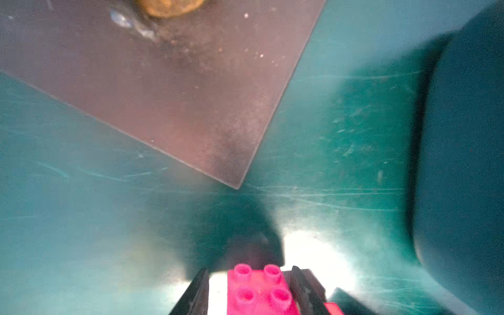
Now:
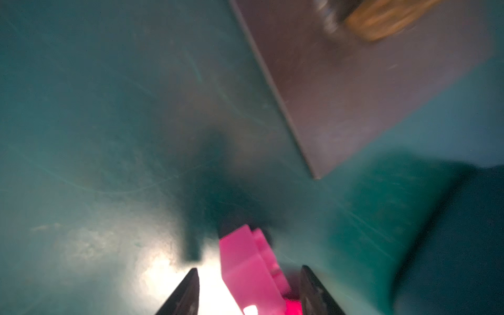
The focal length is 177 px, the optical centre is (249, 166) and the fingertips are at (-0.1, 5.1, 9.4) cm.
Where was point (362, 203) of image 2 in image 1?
[312, 177]
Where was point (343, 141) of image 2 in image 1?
[240, 134]
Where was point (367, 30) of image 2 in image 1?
[177, 10]
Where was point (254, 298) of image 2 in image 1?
out of view
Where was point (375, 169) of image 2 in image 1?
[303, 133]
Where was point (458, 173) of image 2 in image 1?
[430, 54]
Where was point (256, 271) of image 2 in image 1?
out of view
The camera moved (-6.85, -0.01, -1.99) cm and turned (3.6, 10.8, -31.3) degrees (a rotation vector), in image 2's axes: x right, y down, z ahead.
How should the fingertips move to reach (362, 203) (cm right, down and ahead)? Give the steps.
Match in image 1: (312, 177)
Lens distortion: small
Without the rotation = (312, 177) rotated by (-3.6, -10.8, 31.3) degrees = (261, 209)
Parallax in x = 261 - 362 = -101 px
Pixels from centre = 261 - 249 = 12 px
Depth = (focal length · move right - pixels from centre · move ahead) / parallax = (177 · (-6.85) - 12 · (-1.99)) / (-101) = (-1212.45 - (-23.88)) / (-101) = -1188.57 / (-101) = 11.8 cm
Right of the camera ≈ 7.5 cm
Down from the camera ≈ 2.3 cm
From the fingertips = (right, down, depth) - fingertips = (7.5, 2.3, 11.8) - (-0.1, 5.1, 9.4) = (7.6, -2.8, 2.4) cm
Between the fingers? no
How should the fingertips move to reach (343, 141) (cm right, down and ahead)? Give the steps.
Match in image 1: (240, 134)
Lens distortion: small
Without the rotation = (240, 134) rotated by (-3.6, -10.8, 31.3) degrees = (223, 135)
Parallax in x = 223 - 343 = -120 px
Pixels from centre = 223 - 249 = -26 px
Depth = (focal length · move right - pixels from centre · move ahead) / parallax = (177 · (-6.85) - (-26) · (-1.99)) / (-120) = (-1212.45 - 51.74) / (-120) = -1264.19 / (-120) = 10.5 cm
Right of the camera = (x - centre x) · depth / focal length = (343 - 249) · 10.5 / 177 = 5.6 cm
Down from the camera = (y - centre y) · depth / focal length = (141 - 166) · 10.5 / 177 = -1.5 cm
From the fingertips = (right, down, depth) - fingertips = (5.6, -1.5, 10.5) - (-0.1, 5.1, 9.4) = (5.7, -6.6, 1.1) cm
Between the fingers? no
